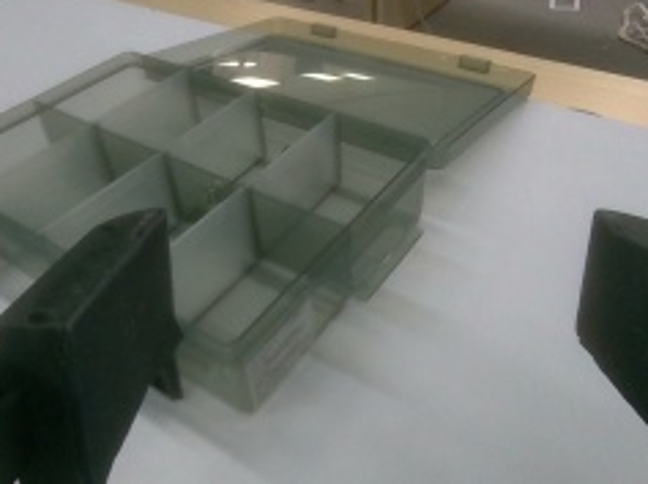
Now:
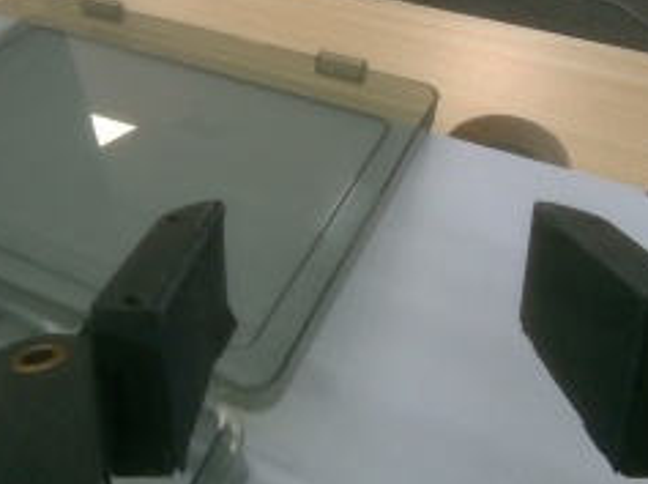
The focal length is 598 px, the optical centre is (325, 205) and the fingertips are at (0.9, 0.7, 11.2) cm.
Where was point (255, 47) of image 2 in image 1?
[422, 52]
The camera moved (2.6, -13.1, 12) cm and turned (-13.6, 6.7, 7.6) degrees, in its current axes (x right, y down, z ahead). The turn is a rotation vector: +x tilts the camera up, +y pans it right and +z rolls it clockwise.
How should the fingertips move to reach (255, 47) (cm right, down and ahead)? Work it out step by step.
In image 1: (422, 52)
Lens distortion: small
Without the rotation = (422, 52) rotated by (13.6, -6.7, -7.6) degrees = (324, -118)
Disparity in y = -118 − 47 = -165 px
Pixels from centre = -118 − 205 = -323 px
Depth = (focal length × move down − pixels from centre × move ahead) ÷ disparity = (598 × (-13.1) − (-323) × 12) ÷ (-165) = (-7833.8 − (-3876)) ÷ (-165) = -3957.8 ÷ (-165) = 24.0 cm
Right of the camera = (x − centre x) × depth ÷ focal length = (255 − 325) × 24.0 ÷ 598 = -2.8 cm
Down from the camera = (y − centre y) × depth ÷ focal length = (47 − 205) × 24.0 ÷ 598 = -6.3 cm
From the fingertips = (right, down, depth) − fingertips = (-2.8, -6.3, 24.0) − (0.9, 0.7, 11.2) = (-3.7, -7.0, 12.8) cm
Is that point where the fingertips would close? no
